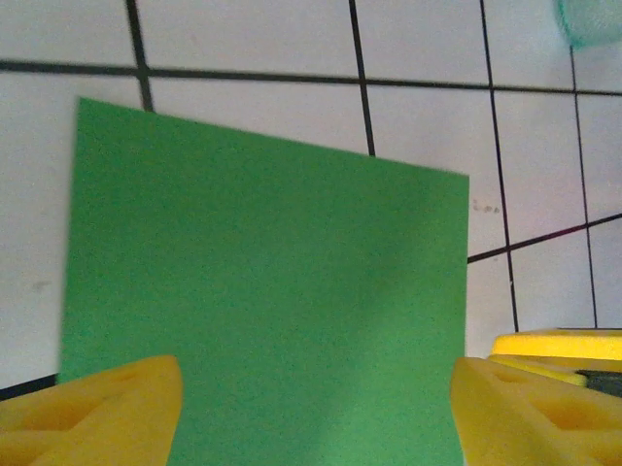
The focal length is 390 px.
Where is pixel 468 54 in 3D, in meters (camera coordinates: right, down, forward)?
(0.094, -0.106, 0.223)

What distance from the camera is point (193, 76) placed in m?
0.146

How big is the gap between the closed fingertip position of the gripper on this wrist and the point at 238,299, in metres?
0.068

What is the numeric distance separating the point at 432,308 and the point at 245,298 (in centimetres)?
10.7

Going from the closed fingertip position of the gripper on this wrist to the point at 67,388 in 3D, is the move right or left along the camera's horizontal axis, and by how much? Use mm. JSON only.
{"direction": "left", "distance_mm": 48}

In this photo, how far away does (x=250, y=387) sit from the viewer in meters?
0.156

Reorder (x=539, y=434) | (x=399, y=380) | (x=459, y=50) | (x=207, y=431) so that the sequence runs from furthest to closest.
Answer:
1. (x=459, y=50)
2. (x=399, y=380)
3. (x=207, y=431)
4. (x=539, y=434)

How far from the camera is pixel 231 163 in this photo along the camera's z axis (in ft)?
0.501

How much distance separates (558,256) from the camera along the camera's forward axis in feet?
0.884

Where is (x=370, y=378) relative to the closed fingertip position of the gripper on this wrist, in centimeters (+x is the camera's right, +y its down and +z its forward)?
(2.9, 3.5, 9.3)

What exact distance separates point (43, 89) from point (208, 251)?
75 millimetres

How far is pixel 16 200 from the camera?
119mm

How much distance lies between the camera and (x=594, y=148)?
0.296m

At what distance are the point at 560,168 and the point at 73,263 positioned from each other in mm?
301

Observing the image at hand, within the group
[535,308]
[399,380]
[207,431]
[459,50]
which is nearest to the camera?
[207,431]

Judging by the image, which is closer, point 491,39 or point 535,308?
point 491,39

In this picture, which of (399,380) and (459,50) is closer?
(399,380)

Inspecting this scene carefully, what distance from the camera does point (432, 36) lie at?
209 mm

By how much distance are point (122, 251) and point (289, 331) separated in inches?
2.90

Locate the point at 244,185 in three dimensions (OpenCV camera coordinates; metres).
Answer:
(-0.026, -0.020, 0.155)

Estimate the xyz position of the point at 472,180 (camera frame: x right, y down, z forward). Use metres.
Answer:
(0.096, -0.032, 0.224)

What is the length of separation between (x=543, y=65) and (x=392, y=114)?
14.9cm

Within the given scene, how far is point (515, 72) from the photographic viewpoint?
0.246 meters

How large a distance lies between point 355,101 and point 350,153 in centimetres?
2.6

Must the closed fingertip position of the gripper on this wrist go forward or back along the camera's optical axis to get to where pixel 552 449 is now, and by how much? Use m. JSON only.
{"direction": "back", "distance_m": 0.037}

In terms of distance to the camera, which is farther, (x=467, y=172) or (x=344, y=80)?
(x=467, y=172)

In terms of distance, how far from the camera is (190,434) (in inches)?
5.68
